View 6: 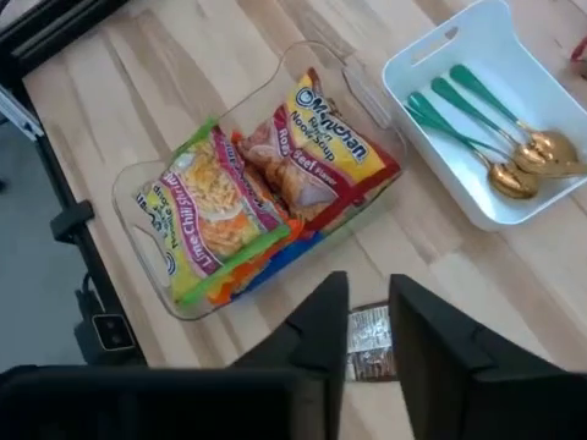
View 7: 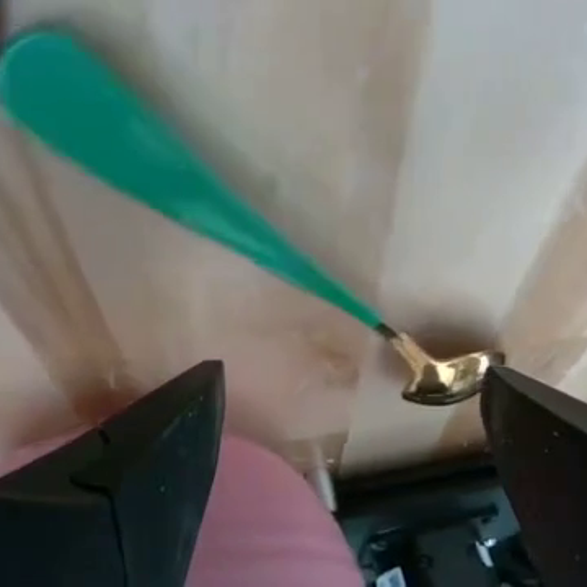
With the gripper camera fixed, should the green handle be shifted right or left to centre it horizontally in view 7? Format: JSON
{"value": "right"}
